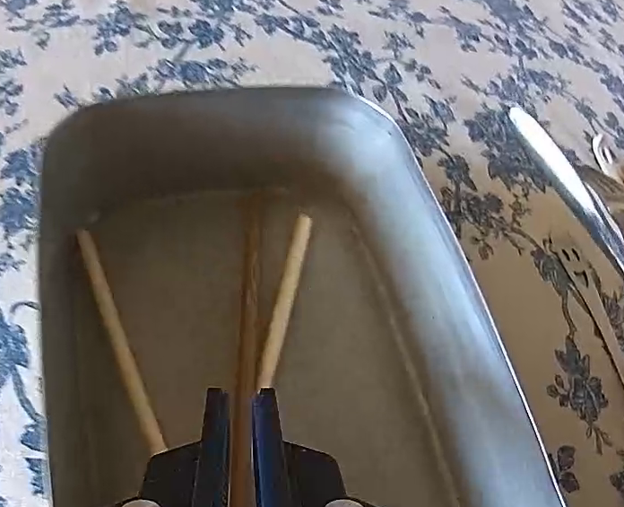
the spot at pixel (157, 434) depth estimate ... 16 cm
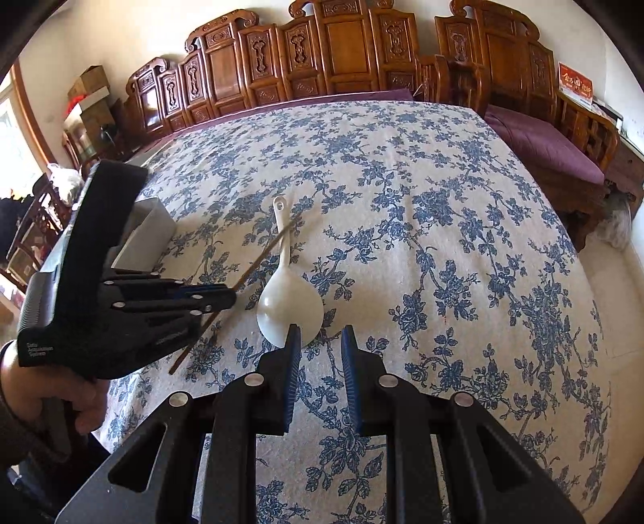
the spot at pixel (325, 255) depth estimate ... 24 cm
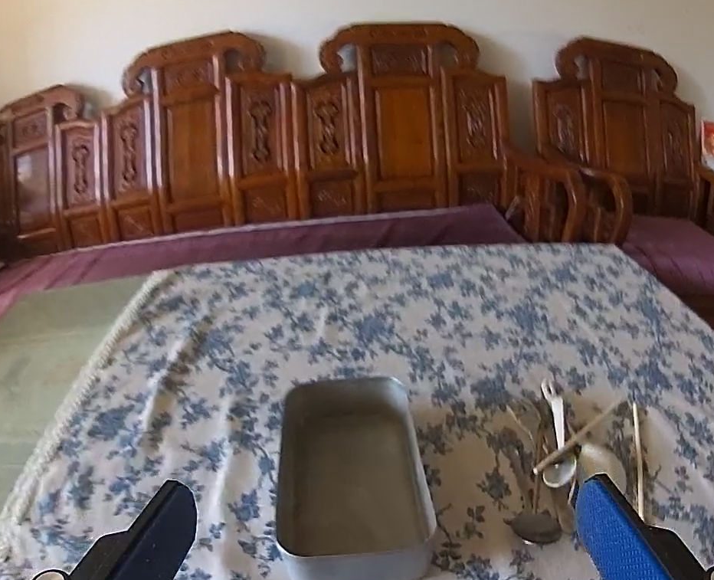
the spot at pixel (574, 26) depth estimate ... 138 cm
